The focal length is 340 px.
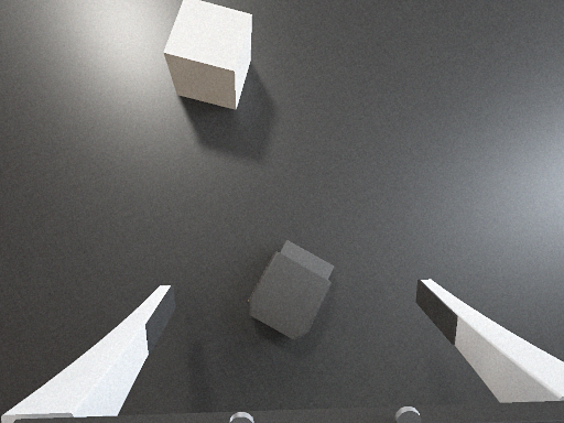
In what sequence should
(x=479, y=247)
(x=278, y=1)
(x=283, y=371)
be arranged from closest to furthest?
(x=283, y=371), (x=479, y=247), (x=278, y=1)

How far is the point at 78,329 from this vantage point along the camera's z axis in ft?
0.524

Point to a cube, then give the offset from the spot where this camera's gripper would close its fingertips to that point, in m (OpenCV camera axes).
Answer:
(209, 52), offset (-0.041, -0.112, 0.016)

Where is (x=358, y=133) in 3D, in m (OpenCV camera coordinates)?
(0.045, -0.046, 0.202)

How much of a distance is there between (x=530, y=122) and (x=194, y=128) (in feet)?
0.684

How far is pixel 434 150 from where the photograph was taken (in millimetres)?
205

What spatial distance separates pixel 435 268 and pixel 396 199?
43mm

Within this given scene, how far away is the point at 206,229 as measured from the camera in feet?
0.584

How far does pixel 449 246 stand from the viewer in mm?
191

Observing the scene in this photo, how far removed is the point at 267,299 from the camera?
16.2 centimetres

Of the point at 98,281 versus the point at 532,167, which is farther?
the point at 532,167

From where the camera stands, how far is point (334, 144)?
0.651ft

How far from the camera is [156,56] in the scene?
20.0 centimetres

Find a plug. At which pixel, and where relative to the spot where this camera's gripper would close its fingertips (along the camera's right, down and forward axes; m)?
(291, 291), offset (-0.002, 0.002, 0.015)

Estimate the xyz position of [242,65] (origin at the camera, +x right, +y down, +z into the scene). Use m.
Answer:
(-0.021, -0.078, 0.183)

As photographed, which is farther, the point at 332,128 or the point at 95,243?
the point at 332,128

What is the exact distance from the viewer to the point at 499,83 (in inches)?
8.78

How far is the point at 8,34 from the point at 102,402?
0.697ft

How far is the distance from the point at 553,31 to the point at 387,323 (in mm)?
236
